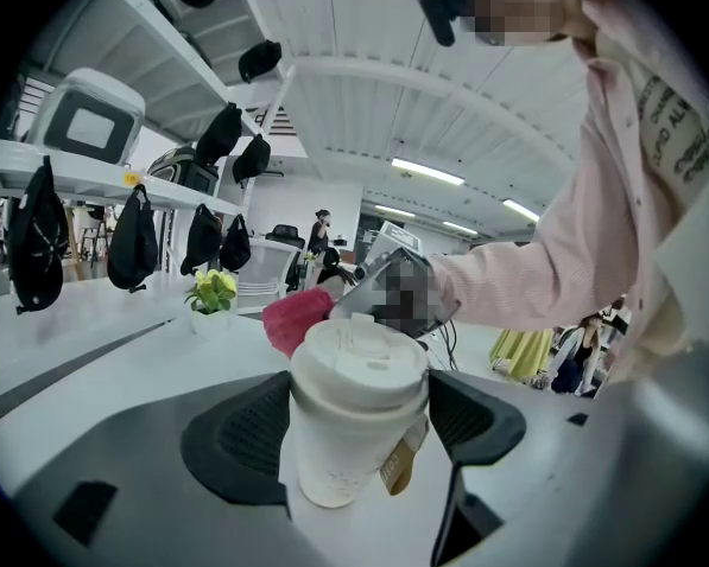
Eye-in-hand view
| the point at (517,338)-the point at (421,265) closer to camera | the point at (421,265) |
| closest to lens, the point at (339,128) or the point at (403,243) | the point at (403,243) |
| which nearer the point at (445,357) or the point at (209,369) | the point at (209,369) |
| the point at (340,155) depth estimate | 3.33 m |
| the point at (517,338) to the point at (403,243) dist | 2.12 m |
| Euclidean distance the point at (209,369) to the point at (340,155) | 4.19 m |
| the point at (445,357)–the point at (421,265) distance | 2.10 m |
